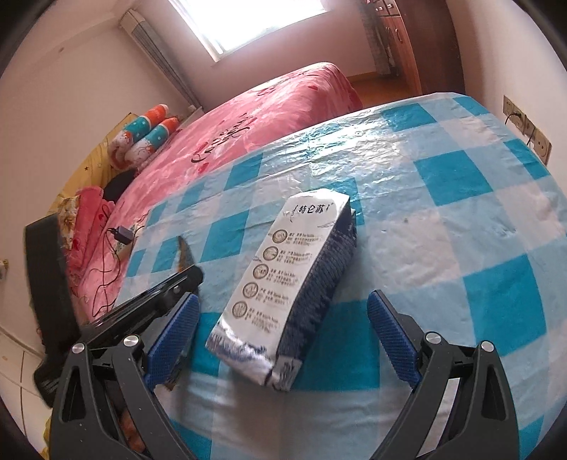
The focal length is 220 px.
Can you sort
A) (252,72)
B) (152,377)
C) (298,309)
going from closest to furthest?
(152,377) < (298,309) < (252,72)

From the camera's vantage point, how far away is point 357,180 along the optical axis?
7.17 inches

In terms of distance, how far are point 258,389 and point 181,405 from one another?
8.5 cm

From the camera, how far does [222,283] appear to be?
0.188 meters

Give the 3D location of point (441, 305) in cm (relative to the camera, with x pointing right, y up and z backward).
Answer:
(8.8, -4.0, -9.6)

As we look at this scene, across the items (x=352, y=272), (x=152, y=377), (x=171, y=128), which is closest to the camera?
(x=152, y=377)

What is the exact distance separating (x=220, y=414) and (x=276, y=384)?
7.4 centimetres

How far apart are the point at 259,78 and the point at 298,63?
0.484m

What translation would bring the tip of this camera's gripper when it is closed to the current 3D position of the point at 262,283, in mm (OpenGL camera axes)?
(-16, 6, -4)

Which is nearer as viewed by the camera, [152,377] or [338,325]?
[152,377]

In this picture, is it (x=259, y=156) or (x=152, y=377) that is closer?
(x=152, y=377)

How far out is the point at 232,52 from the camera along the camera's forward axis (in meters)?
1.751

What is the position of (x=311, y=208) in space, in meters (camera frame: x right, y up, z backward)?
(0.018, 0.018, -0.151)

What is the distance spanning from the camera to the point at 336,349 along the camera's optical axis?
0.113 m

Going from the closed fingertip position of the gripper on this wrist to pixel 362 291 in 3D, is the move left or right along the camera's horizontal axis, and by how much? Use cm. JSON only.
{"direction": "right", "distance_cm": 4.7}

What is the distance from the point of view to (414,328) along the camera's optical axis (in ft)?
0.242

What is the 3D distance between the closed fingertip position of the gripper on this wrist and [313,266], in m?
0.027

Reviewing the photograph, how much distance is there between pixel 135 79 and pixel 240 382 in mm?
3145

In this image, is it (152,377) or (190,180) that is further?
(190,180)

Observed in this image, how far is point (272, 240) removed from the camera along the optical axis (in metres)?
0.152

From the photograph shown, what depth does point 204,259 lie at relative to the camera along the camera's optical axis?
22.2cm

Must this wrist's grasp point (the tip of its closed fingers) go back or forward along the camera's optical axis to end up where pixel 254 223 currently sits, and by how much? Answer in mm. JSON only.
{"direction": "forward", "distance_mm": 85}

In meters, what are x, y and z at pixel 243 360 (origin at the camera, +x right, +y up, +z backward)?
(-0.022, -0.067, -0.101)

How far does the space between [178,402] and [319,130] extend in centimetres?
34.2

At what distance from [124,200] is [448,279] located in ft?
5.627

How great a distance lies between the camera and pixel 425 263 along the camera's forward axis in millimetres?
115

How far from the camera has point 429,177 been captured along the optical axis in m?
0.146
